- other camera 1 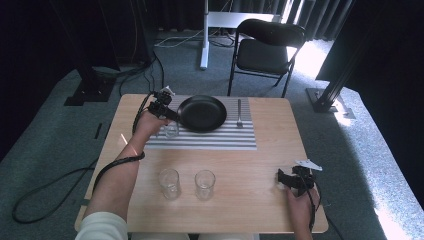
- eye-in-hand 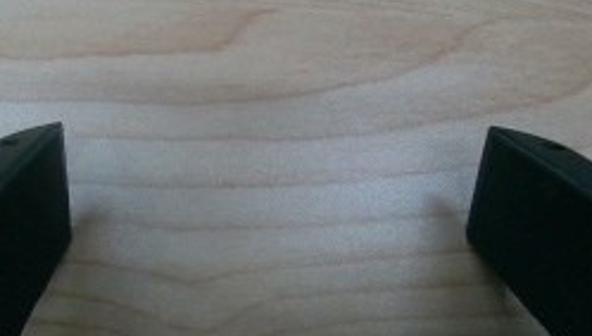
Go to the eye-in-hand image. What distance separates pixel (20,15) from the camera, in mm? 116
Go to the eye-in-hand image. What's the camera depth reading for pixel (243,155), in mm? 109
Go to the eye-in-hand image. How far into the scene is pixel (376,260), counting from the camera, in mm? 104
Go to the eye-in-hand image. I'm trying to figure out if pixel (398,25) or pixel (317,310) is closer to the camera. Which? pixel (317,310)
